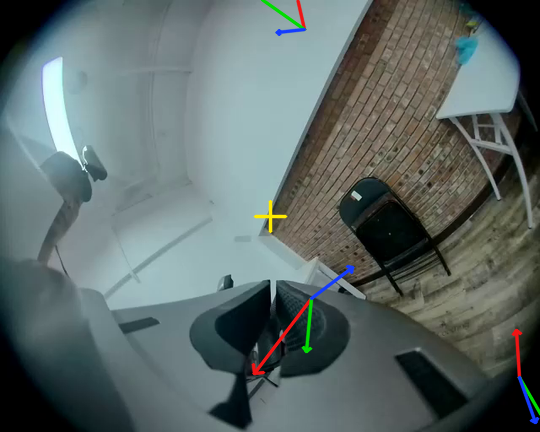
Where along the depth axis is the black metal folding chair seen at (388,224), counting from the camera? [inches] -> about 27.4 inches
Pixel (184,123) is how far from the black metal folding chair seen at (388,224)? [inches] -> about 98.5 inches
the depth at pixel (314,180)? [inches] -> about 39.5 inches
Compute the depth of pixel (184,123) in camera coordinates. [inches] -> about 51.5 inches
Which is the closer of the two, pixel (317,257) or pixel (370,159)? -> pixel (370,159)
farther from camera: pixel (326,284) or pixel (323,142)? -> pixel (326,284)
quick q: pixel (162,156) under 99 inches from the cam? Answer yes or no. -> yes
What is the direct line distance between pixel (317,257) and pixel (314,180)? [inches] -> about 28.0 inches
